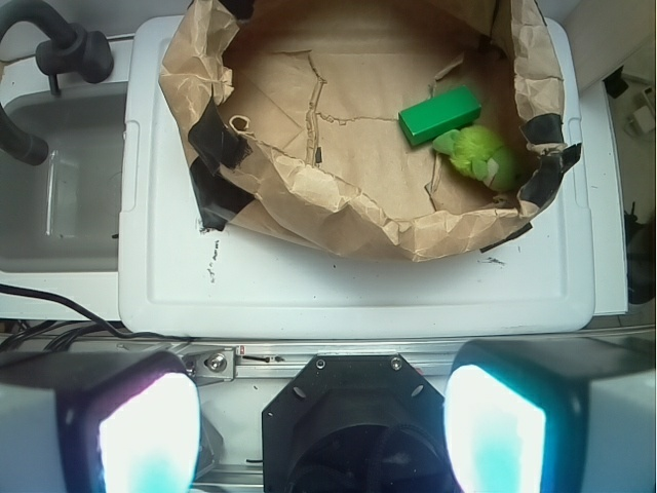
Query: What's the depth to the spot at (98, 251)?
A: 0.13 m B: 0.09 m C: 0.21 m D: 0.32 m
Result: D
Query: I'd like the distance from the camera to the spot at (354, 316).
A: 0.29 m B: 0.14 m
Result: A
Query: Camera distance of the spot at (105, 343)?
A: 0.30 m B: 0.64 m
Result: A
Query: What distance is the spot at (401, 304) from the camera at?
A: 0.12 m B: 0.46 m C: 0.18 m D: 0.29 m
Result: D
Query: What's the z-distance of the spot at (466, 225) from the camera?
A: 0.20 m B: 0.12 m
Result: A
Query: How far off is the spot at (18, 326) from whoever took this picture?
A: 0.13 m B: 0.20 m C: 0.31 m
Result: C
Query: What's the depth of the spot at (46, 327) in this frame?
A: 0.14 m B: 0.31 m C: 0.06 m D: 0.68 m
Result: B
